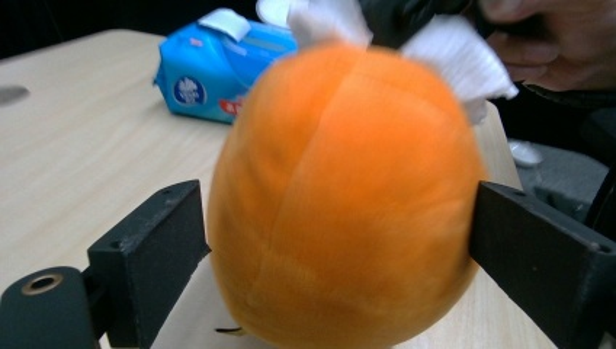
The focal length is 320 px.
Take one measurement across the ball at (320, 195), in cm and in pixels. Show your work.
True span ≈ 7.5 cm
Opposite edges: (212, 185), (471, 210)
Span in the image = √((471 − 212)² + (210 − 185)²) = 260 px
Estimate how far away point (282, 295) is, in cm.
8.2
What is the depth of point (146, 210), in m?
0.076
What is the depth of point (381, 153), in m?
0.075
